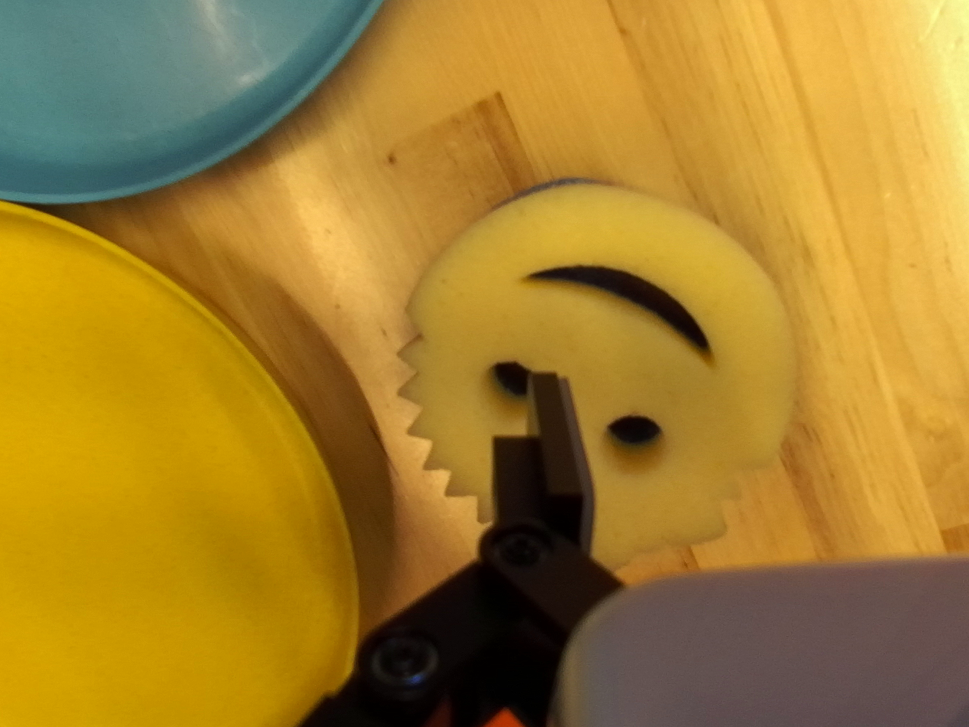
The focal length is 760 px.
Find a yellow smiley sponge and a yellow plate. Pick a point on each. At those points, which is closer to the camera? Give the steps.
Yellow smiley sponge: at (591, 287), depth ~ 18.9 cm
Yellow plate: at (68, 608), depth ~ 30.1 cm
Depths: 18.9 < 30.1
Answer: yellow smiley sponge
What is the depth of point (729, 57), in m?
0.201
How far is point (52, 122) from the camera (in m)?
0.233
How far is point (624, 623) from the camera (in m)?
0.074
